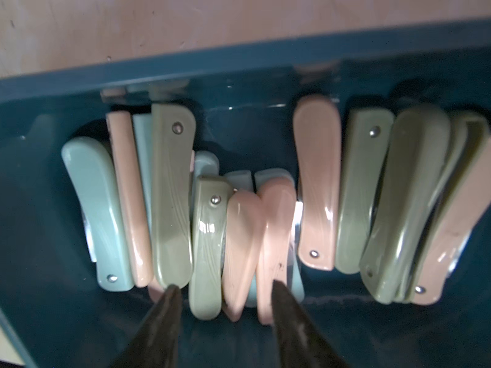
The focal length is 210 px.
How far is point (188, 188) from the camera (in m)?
0.116
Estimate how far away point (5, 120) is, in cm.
7.8
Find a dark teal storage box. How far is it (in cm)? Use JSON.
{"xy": [10, 215], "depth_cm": 9.3}
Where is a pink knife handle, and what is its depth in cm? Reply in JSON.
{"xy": [317, 119], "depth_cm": 10.5}
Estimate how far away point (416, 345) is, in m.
0.122
